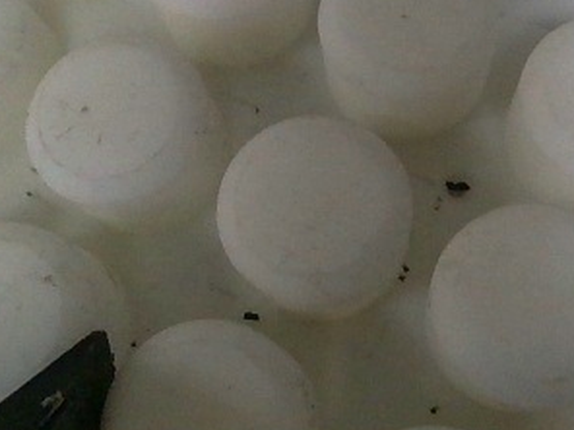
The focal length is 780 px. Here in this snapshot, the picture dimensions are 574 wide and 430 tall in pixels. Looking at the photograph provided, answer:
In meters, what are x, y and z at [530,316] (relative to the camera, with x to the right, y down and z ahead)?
(0.029, 0.012, 0.092)

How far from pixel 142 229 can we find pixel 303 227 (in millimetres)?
29

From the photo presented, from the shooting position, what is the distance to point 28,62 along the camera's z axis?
0.119 m

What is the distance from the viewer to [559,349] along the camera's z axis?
0.295ft

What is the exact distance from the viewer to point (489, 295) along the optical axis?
0.307 ft

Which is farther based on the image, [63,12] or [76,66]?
[63,12]

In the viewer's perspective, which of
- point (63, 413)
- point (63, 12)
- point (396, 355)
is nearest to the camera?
point (63, 413)

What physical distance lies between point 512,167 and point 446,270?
0.026m

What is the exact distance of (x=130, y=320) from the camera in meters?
0.115

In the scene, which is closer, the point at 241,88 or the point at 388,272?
the point at 388,272

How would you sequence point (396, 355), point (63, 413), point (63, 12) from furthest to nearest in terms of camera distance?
point (63, 12) → point (396, 355) → point (63, 413)

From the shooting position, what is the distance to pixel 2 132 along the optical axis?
122mm

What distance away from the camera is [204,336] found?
0.098m

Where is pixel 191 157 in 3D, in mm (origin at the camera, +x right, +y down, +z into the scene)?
(-13, -8, 109)

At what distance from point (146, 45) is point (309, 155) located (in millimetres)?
30

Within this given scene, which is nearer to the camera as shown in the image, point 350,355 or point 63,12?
point 350,355

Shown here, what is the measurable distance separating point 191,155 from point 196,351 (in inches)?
1.10

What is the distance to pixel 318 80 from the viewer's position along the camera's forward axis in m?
0.122

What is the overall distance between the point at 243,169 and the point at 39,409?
0.125ft

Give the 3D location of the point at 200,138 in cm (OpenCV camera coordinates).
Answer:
(-1.2, -1.1, 11.0)

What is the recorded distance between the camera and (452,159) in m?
0.117

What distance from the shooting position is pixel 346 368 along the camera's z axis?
0.111 m
